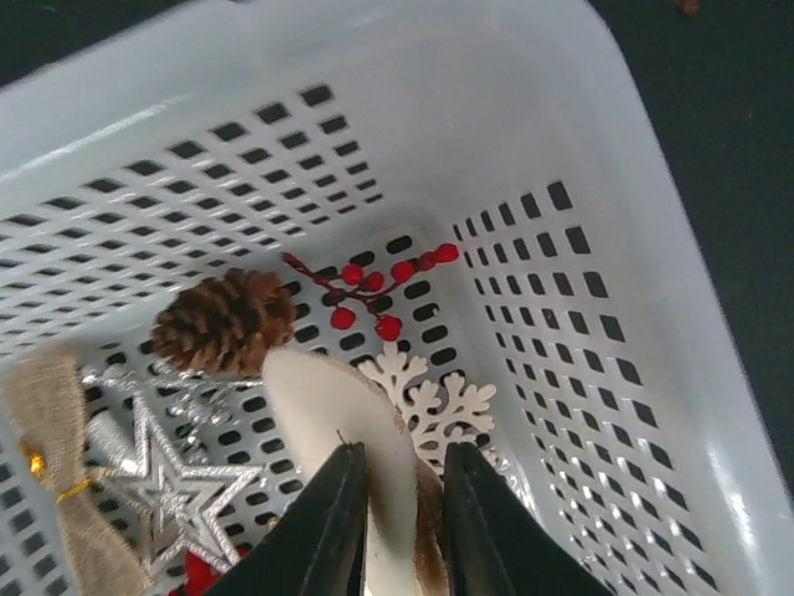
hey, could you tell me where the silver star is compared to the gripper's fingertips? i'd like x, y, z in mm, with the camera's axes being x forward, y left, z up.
(100, 90, -47)
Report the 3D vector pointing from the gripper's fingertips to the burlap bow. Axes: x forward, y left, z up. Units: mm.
(93, 140, -3)
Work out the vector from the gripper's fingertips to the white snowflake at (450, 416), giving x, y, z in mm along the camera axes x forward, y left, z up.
(96, -20, -13)
